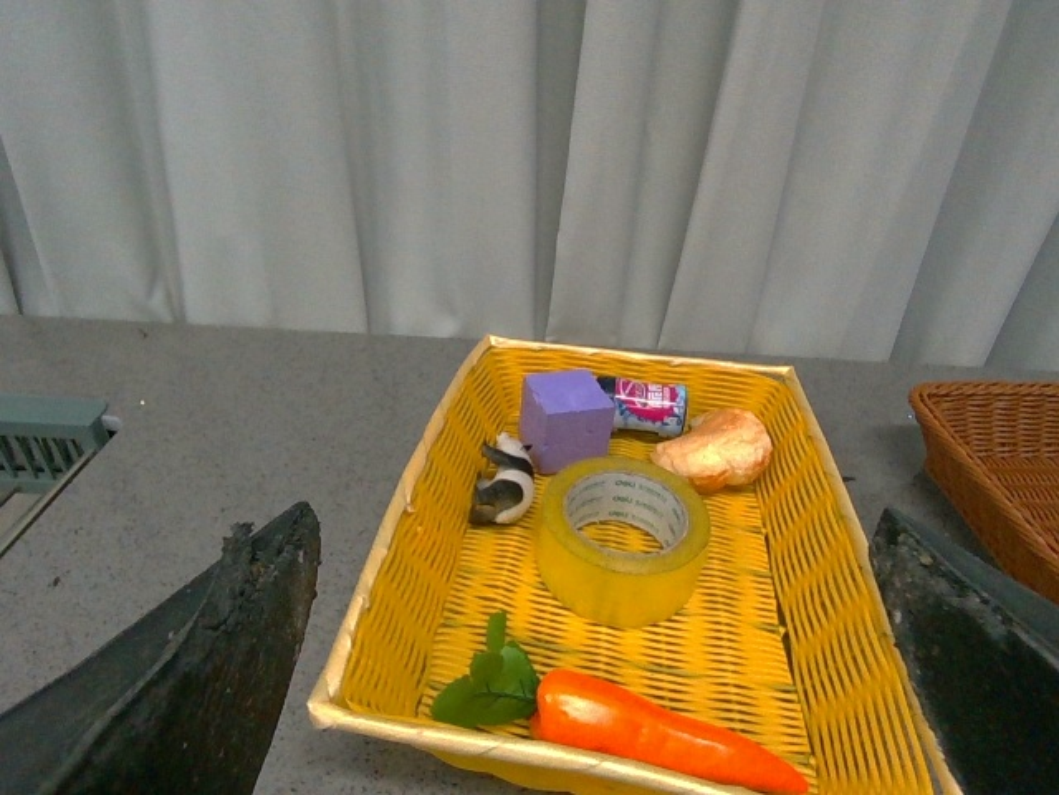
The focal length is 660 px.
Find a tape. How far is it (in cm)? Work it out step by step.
Position in the image: (619, 588)
Opposite edges: (541, 523), (703, 561)
Size in the image = sqrt((703 - 541)^2 + (561 - 523)^2) = 166 px
True size ≈ 10.2 cm
Depth = focal length * true size / size in the image = 660 * 10.2 / 166 = 40.6 cm
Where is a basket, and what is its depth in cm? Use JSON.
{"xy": [781, 655], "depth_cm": 40.4}
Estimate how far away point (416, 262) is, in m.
0.704
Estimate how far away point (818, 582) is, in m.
0.414
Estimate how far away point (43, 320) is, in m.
0.734
